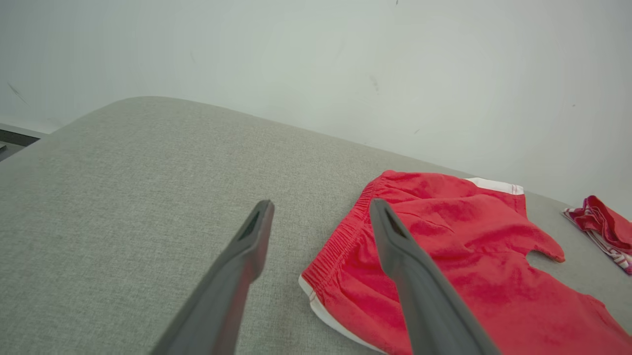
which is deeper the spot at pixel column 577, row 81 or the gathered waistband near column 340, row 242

The spot at pixel column 577, row 81.

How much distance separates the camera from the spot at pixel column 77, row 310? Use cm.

Roughly 13.4cm.

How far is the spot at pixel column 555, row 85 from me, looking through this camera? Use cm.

Roughly 59.3cm.

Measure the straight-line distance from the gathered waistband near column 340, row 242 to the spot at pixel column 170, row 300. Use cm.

Roughly 12.0cm.

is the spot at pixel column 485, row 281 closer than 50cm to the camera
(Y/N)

Y.

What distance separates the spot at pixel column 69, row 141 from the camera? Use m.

Roughly 0.251m.

